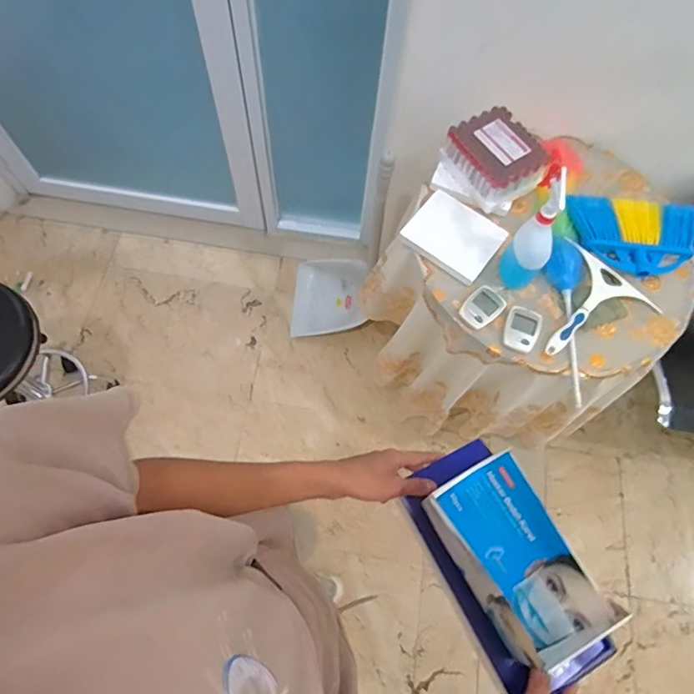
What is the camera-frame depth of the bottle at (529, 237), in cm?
85.7
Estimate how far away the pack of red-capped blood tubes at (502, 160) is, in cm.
98.4
